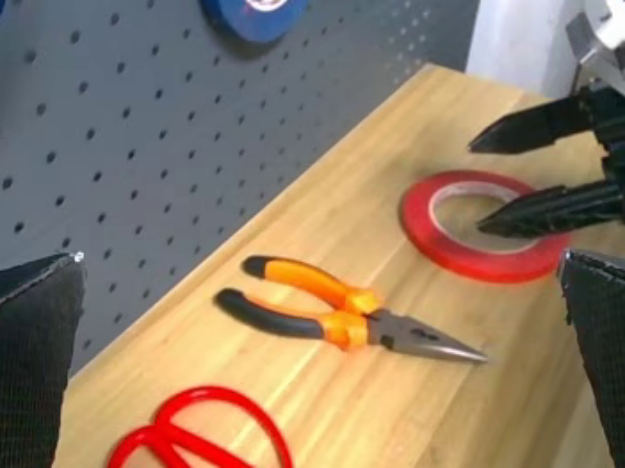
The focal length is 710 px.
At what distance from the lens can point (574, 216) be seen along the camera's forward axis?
420 millimetres

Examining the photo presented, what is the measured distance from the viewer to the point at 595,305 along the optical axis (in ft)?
0.33

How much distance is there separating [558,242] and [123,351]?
0.29m

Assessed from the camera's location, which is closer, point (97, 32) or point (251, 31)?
point (97, 32)

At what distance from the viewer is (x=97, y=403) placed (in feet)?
1.17

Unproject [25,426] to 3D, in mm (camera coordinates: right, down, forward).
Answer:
(-33, 22, 78)

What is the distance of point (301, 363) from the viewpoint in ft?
1.27

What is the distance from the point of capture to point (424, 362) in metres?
0.40

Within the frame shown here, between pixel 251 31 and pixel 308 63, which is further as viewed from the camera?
pixel 308 63

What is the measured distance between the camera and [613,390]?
9.3cm

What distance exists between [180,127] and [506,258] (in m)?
0.23

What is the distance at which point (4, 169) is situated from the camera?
10.79 inches

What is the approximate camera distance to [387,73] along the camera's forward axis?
602mm

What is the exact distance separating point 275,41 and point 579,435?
0.902 feet

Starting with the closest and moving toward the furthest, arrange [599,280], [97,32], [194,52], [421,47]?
1. [599,280]
2. [97,32]
3. [194,52]
4. [421,47]

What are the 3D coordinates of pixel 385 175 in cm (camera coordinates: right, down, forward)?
(5.3, -4.4, 53.0)

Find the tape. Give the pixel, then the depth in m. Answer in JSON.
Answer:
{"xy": [424, 217], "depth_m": 0.488}

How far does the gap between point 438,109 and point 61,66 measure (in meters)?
0.40
